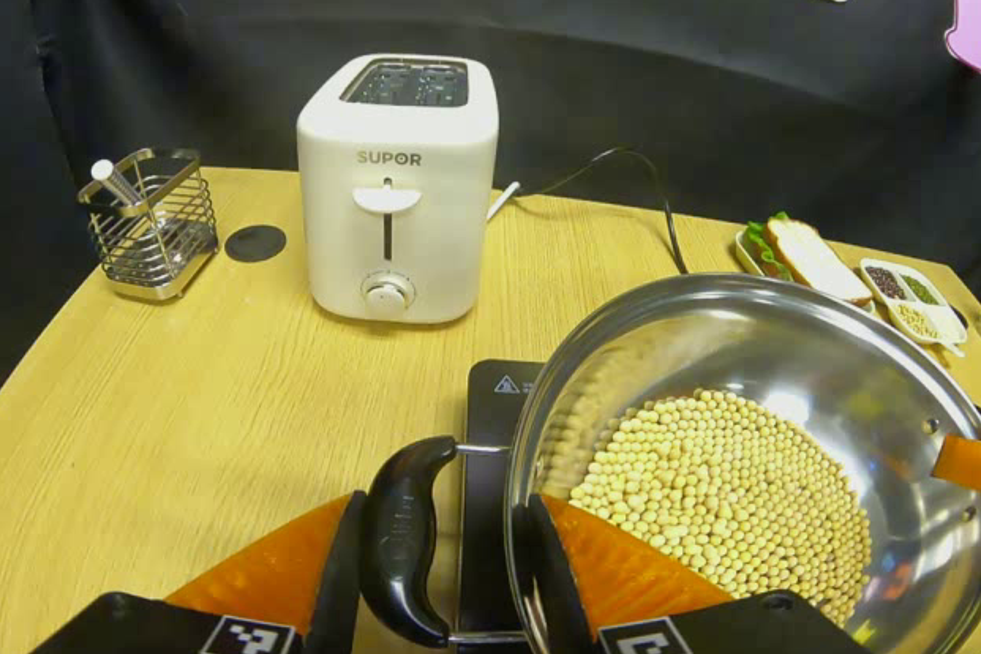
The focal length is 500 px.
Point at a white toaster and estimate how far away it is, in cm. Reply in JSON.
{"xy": [398, 125], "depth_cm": 24.7}
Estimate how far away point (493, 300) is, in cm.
37.4
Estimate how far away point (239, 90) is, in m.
0.499
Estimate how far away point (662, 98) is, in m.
0.505
